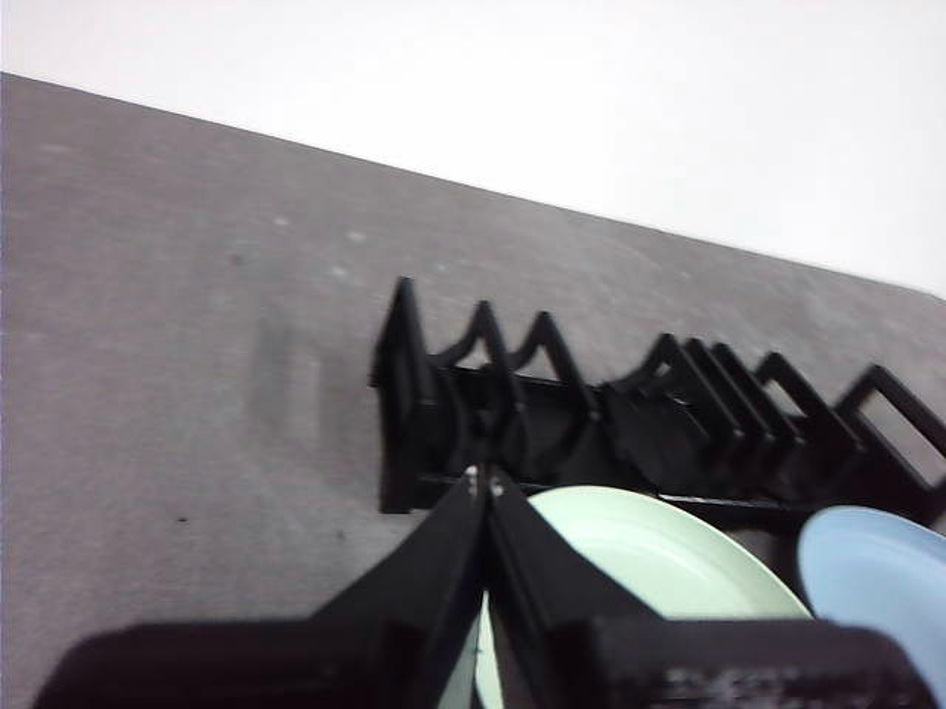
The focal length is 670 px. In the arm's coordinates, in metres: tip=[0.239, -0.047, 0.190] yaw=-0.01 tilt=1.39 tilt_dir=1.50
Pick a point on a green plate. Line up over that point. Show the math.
Green plate: pixel (664, 569)
Going straight down, the gripper lands: below the picture
Gap right in the picture ≈ 0.161 m
Gap up in the picture ≈ 0.173 m
Picture right, in the arm's axes = (cos(yaw), sin(yaw)) = (cos(-0.01), sin(-0.01)) = (1.000, -0.010)
Picture up, in the arm's axes = (-sin(yaw), cos(yaw)) = (0.010, 1.000)
Move = gap right * picture right + gap up * picture up = 0.161 * (1.000, -0.010) + 0.173 * (0.010, 1.000) = (0.163, 0.171) m
New position = tip + move = (0.239, -0.047) + (0.163, 0.171) = (0.402, 0.124) m
Length of the move = sqrt(0.163^2 + 0.171^2) = 0.236 m
Lined up already (within 0.02 m)? 0.236 >= 0.02, so no
